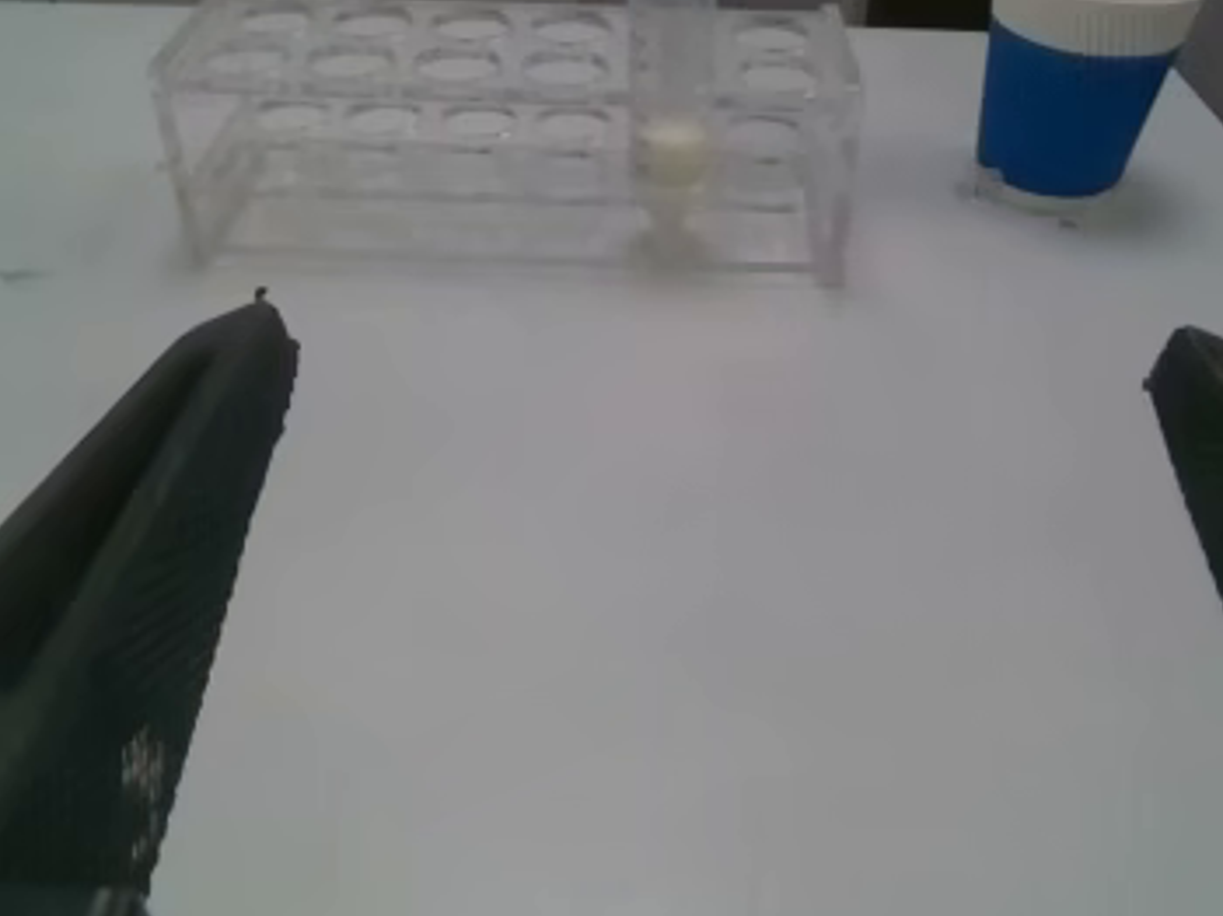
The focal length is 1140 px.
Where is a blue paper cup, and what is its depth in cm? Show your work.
Position in the image: (1098, 19)
Endpoints: (990, 60), (1160, 78)
Apparent size = √((1160 − 990)² + (78 − 60)²) = 171 px
Physical size ≈ 6.1 cm
Distance = focal length × physical size ÷ apparent size = 1140 × 6.1 ÷ 171 = 40.7 cm
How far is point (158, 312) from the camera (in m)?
0.390
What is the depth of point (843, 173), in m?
0.386
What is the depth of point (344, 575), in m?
0.303
